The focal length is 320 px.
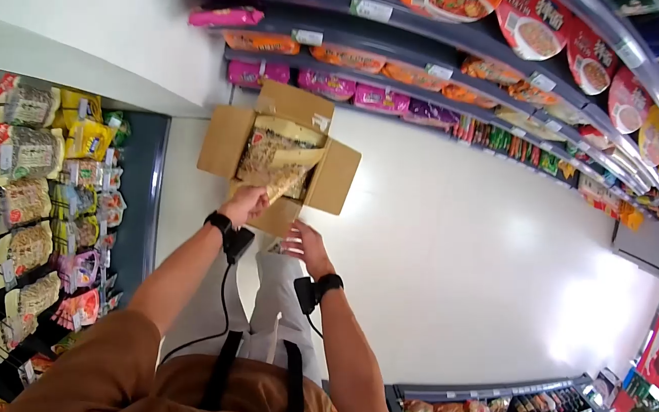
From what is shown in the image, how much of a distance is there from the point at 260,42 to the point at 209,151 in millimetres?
369

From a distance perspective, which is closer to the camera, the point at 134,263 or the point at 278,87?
the point at 278,87

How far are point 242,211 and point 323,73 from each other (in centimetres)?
62.9

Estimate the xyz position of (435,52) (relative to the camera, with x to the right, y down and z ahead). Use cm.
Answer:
(27.1, -36.6, 66.8)

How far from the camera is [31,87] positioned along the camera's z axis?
50.2 cm

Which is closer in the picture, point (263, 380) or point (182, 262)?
point (182, 262)

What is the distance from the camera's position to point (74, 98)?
76.9cm

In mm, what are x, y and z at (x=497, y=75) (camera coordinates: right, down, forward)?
(411, -304, 621)

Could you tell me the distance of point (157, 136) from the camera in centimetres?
110.2

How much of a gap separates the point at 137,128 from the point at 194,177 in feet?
1.29

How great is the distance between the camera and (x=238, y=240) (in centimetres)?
55.1

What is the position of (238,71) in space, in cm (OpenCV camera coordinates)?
(-29.0, -46.2, 96.4)

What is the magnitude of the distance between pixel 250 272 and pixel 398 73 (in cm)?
83.9

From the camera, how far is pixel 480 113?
99.1 cm

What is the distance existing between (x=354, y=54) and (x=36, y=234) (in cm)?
104.3

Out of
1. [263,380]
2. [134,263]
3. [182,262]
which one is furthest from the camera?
[134,263]

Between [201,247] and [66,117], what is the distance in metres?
0.72

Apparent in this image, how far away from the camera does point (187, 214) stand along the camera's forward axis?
4.617 ft

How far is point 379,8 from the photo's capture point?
0.46m

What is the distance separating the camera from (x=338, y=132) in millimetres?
1591

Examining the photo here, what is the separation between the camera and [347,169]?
3.136 feet

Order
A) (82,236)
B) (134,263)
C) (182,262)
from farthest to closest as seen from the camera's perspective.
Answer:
(134,263), (82,236), (182,262)
